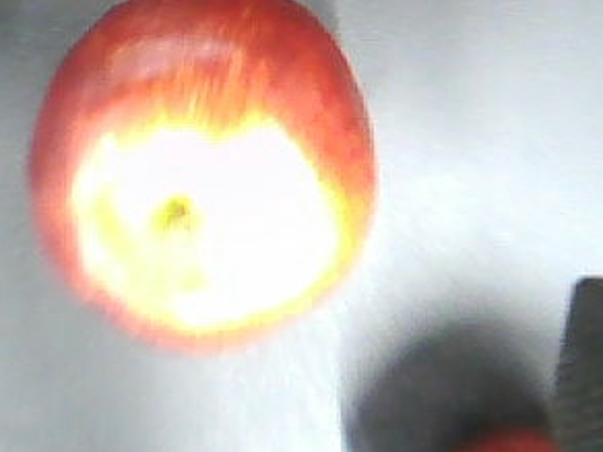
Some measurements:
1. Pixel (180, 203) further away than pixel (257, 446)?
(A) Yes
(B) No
B
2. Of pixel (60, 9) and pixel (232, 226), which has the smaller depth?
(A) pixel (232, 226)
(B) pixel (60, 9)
A
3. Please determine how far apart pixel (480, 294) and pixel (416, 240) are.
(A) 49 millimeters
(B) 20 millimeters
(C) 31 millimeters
B
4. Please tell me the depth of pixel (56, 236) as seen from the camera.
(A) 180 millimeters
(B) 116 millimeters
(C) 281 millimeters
A
